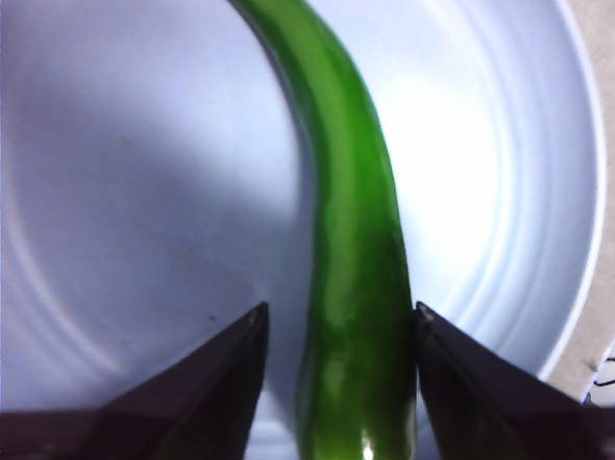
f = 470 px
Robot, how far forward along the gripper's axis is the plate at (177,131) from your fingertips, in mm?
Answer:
95mm
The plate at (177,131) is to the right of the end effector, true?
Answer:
no
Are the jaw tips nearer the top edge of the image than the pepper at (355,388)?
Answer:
yes
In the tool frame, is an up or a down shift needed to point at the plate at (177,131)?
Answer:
up
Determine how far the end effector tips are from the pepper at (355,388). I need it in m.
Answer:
0.019m
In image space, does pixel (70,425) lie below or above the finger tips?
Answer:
below
